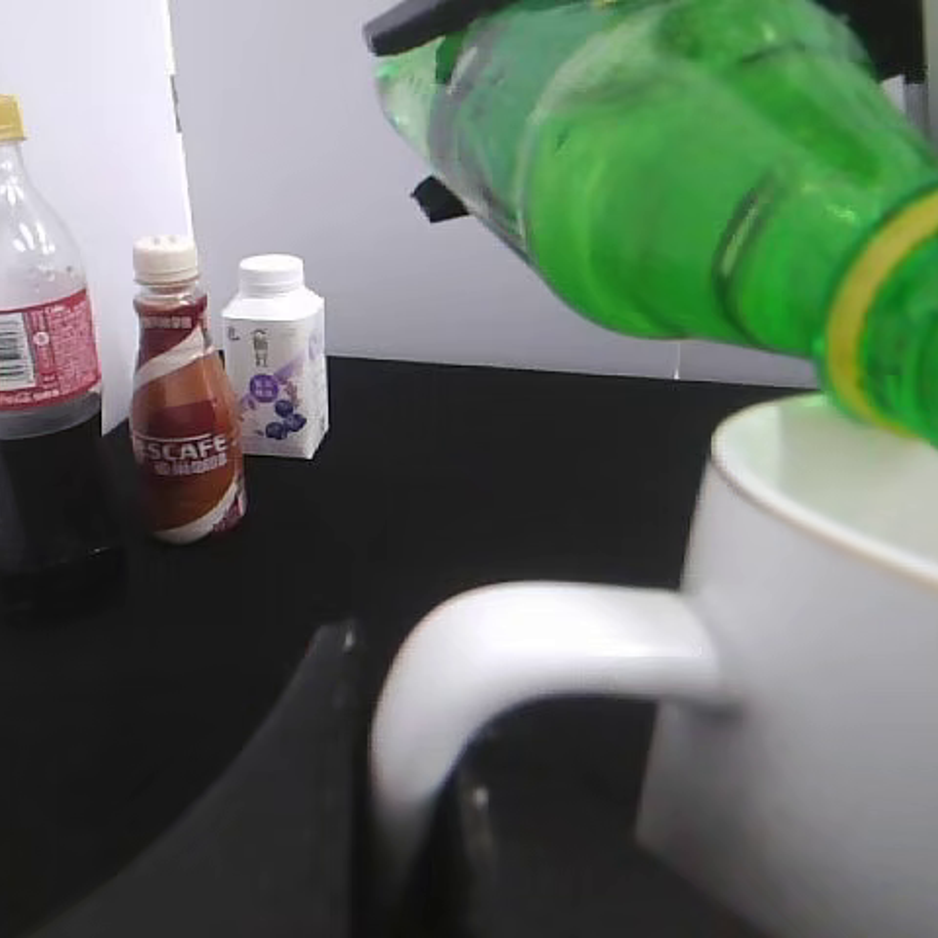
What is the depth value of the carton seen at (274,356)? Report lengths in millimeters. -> 626 mm
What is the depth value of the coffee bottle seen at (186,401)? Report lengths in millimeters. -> 517 mm
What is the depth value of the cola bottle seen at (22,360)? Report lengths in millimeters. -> 425 mm
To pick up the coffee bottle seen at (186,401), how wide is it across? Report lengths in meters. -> 0.052 m
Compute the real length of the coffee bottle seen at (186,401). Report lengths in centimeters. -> 16.6 cm
